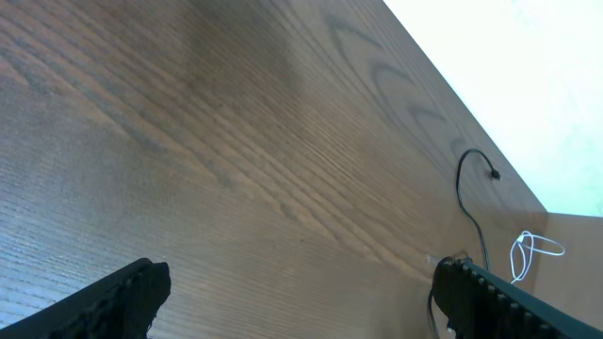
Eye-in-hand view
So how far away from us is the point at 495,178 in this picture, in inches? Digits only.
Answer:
26.6
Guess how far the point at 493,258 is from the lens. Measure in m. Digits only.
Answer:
0.676
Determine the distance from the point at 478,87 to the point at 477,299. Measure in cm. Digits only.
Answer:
56.6
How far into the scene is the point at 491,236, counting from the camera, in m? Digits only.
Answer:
0.672
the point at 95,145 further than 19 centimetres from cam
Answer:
yep
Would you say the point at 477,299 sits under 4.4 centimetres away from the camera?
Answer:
nope
